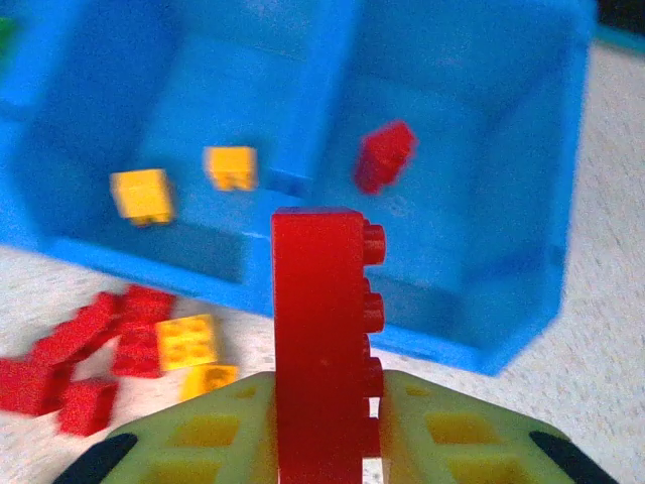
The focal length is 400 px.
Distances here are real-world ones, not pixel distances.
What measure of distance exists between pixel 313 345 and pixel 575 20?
27.2 cm

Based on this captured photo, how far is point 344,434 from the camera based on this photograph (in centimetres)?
8.4

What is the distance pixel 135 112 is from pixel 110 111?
32 mm

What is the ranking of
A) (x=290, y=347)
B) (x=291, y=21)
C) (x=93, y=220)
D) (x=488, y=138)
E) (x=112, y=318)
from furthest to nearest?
(x=488, y=138), (x=291, y=21), (x=93, y=220), (x=112, y=318), (x=290, y=347)

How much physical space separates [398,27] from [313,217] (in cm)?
26.4

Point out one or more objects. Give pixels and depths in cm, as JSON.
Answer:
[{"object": "upright red brick", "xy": [317, 303], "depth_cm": 8.1}]

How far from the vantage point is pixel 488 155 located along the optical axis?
31.7 centimetres

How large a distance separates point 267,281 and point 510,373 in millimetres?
205

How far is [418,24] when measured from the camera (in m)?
0.28

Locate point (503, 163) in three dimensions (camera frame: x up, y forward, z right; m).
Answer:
(0.060, 0.286, 0.131)

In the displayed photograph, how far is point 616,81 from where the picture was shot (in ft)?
1.19

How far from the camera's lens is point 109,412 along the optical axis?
27.2cm

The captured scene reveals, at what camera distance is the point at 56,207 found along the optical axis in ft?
0.80

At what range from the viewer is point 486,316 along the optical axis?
253mm

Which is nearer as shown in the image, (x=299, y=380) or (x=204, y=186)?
(x=299, y=380)

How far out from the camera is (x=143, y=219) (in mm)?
295

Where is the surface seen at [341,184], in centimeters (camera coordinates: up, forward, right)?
(5.0, 31.9, 1.4)

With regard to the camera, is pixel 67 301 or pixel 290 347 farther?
pixel 67 301
